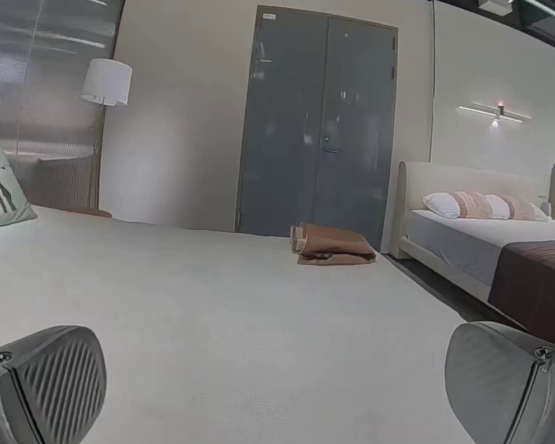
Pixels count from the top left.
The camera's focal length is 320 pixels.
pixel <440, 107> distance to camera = 287 cm
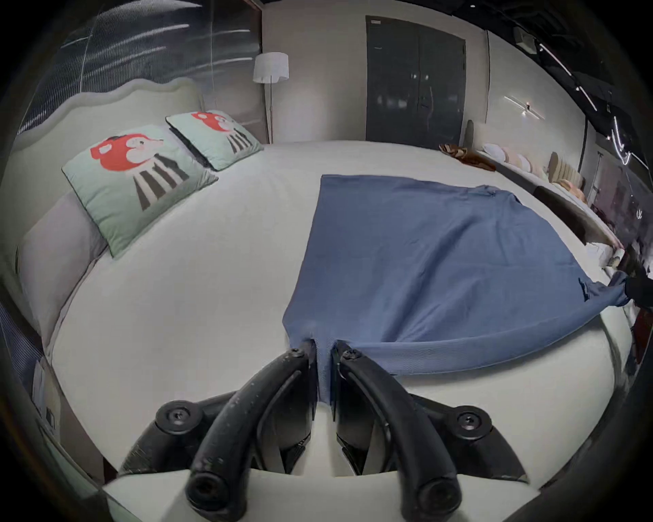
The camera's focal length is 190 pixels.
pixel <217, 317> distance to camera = 18 cm
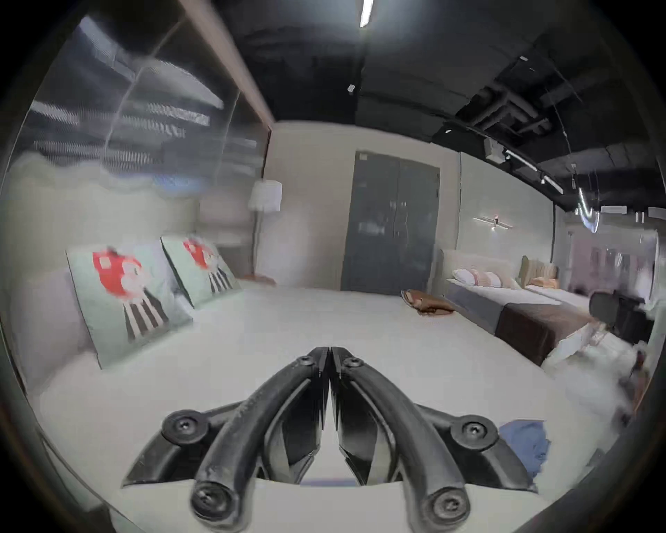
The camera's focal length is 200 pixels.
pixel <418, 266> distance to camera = 300 cm
